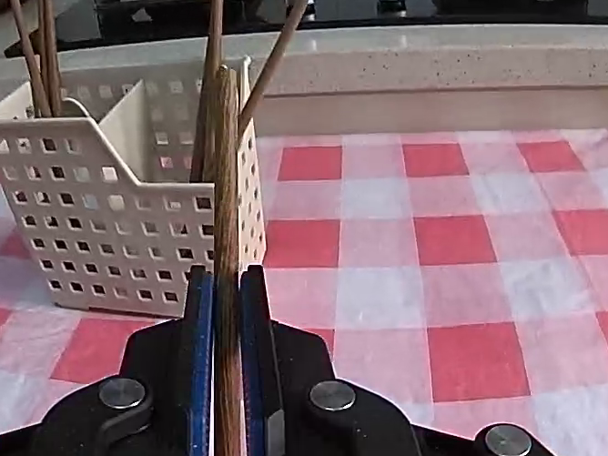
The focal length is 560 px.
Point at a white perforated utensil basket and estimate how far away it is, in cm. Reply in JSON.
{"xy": [111, 214], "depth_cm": 31.4}
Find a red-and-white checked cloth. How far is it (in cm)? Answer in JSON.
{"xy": [531, 279], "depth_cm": 32.7}
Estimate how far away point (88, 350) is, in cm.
33.4
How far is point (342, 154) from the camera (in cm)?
51.0
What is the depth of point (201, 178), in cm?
33.2
